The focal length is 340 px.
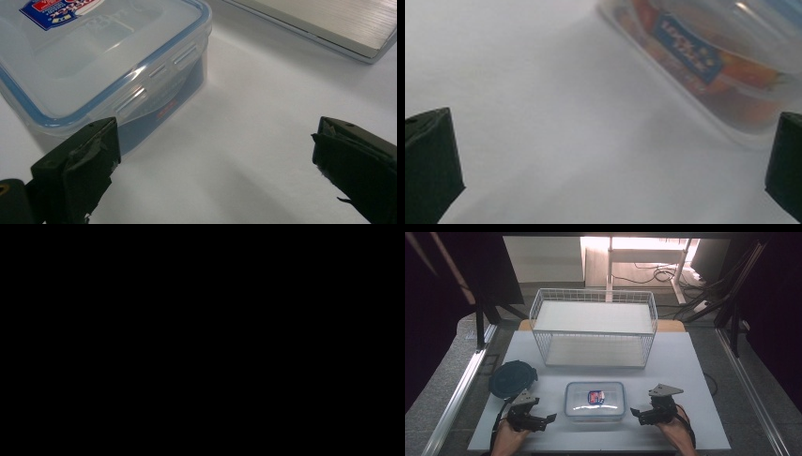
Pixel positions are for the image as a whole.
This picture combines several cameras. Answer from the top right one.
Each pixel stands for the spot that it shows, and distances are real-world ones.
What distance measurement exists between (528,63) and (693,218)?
96 mm

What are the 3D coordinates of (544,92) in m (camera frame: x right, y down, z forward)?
(-0.026, -0.008, 0.145)

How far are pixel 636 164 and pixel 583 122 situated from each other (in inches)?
1.10

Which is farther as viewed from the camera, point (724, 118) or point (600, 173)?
point (724, 118)

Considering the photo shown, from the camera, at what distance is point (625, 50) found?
0.552 feet

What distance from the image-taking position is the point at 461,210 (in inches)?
4.42

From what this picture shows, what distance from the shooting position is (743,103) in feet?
0.55

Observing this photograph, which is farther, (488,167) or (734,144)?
(734,144)

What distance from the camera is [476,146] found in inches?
4.93

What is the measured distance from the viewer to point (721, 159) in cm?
14.7

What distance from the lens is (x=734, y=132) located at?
0.16 meters

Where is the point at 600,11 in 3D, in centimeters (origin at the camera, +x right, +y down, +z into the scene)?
(-0.2, -5.2, 17.9)

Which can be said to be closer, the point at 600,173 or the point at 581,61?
the point at 600,173

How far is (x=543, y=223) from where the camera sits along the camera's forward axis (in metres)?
0.12

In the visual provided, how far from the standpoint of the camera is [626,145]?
140mm

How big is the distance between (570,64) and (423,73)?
0.06 metres

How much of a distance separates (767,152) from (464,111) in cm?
13.2
